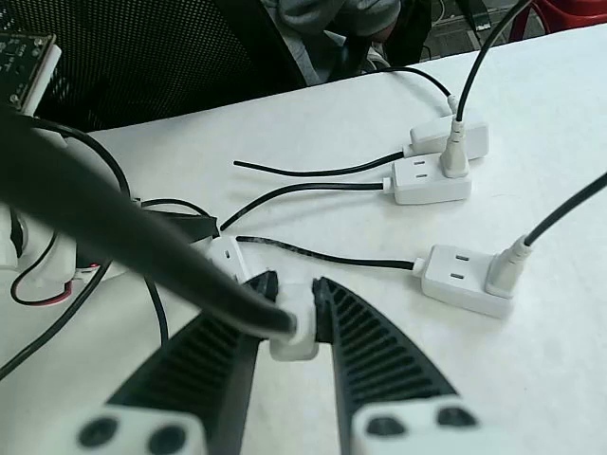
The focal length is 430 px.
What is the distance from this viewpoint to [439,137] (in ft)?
0.924

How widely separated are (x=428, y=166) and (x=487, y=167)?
4.6cm

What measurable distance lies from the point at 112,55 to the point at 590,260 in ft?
1.471

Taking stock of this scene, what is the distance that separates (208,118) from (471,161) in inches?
9.50

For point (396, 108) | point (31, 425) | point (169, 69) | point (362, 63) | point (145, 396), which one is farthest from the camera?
point (362, 63)

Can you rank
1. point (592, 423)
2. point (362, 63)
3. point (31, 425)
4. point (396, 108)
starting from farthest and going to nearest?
point (362, 63), point (396, 108), point (31, 425), point (592, 423)

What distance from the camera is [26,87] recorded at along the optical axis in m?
0.187

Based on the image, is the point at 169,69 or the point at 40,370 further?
the point at 169,69

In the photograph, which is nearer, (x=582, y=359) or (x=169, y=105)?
(x=582, y=359)

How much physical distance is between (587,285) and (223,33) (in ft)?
1.205

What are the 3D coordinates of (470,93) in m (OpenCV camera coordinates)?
(0.124, -0.106, 0.338)

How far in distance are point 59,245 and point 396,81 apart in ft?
0.933

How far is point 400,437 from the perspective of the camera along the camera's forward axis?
7.4 centimetres

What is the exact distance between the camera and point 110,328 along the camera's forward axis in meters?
0.294

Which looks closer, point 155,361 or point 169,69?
point 155,361

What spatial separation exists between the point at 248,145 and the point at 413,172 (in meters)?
0.153

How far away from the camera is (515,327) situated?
0.753ft

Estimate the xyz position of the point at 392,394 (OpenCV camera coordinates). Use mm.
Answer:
(16, 33, 86)

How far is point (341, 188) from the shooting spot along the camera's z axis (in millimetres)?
306

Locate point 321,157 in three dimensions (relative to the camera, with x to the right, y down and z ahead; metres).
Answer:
(0.007, -0.056, 0.339)

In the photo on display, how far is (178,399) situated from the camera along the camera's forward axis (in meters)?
0.085

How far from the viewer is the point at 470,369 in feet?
0.732

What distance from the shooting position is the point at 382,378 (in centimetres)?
9.1
